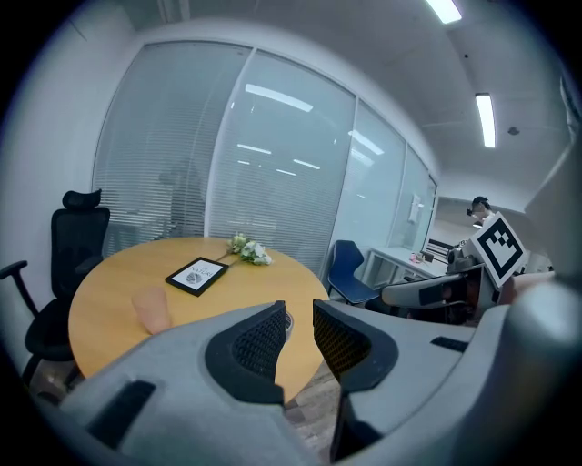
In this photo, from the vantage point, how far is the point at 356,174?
4.135ft

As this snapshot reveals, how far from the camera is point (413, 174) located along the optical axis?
172.1 centimetres

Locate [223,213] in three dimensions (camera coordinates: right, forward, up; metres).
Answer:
(-0.509, 0.913, 0.147)

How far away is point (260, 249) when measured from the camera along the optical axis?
2.201 feet

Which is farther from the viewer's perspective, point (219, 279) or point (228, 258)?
point (228, 258)

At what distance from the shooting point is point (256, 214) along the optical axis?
1.010 m

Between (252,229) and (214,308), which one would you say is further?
(252,229)

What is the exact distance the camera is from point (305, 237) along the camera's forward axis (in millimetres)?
1225

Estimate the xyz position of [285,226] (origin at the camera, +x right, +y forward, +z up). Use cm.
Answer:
(-7.7, 112.2, 6.4)

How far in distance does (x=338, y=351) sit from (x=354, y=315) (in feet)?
0.078

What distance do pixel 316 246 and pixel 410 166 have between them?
2023mm

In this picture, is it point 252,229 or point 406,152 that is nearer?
point 252,229

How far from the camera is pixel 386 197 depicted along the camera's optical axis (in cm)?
154.9

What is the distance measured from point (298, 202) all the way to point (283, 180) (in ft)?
0.713

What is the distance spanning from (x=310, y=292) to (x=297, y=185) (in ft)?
2.733

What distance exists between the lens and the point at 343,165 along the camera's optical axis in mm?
1182

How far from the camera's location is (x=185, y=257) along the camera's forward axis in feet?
1.825

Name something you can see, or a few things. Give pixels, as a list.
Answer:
- tape (288, 321)
